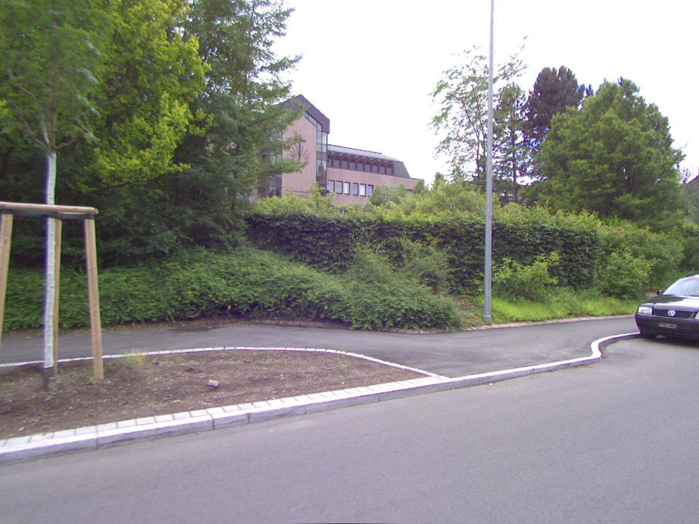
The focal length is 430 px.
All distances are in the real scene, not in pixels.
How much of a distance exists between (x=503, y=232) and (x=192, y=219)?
820 cm

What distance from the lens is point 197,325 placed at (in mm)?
8463

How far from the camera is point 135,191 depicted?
28.6 feet

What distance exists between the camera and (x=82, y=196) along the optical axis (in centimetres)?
855

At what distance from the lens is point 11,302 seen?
7.38 m

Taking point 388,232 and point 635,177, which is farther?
point 635,177

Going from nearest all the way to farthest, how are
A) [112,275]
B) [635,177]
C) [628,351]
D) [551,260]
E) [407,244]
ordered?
[628,351]
[112,275]
[407,244]
[551,260]
[635,177]

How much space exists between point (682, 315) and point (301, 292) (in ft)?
25.1

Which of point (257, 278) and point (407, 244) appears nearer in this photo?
point (257, 278)

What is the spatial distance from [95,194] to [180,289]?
2.98m

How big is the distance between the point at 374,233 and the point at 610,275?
762cm

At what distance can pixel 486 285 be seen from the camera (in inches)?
422

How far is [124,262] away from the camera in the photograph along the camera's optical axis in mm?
9216

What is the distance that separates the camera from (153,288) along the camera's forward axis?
8949 millimetres

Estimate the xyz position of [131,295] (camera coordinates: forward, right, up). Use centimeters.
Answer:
(845, -430, -63)

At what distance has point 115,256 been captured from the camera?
9.58 metres

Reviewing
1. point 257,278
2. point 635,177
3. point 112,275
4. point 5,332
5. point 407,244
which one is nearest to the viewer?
point 5,332

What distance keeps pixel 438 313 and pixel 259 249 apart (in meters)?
4.75

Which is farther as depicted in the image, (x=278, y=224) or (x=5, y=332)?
(x=278, y=224)

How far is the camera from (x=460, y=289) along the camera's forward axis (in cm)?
1164

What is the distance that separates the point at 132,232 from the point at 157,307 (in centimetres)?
186

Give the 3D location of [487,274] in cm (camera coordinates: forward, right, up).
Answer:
(1096, 351, -30)

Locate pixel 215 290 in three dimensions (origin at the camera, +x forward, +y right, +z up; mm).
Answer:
(9057, -2840, -576)
